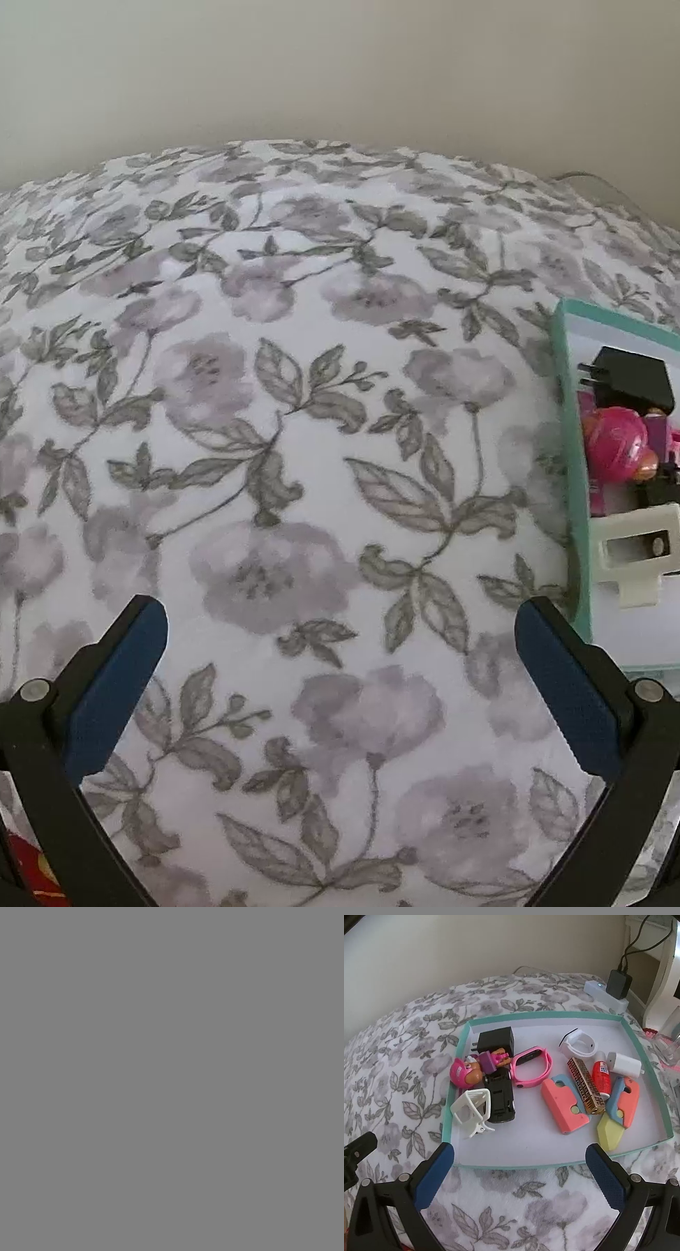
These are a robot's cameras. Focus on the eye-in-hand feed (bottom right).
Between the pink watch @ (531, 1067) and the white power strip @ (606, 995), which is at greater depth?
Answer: white power strip
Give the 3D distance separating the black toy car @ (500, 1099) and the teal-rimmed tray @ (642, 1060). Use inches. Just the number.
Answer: 9.1
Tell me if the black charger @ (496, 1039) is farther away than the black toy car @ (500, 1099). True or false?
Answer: true
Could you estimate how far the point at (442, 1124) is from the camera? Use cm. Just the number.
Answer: 20.4
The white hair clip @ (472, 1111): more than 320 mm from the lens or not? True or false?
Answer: false
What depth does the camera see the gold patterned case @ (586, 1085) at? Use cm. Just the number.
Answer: 17.0
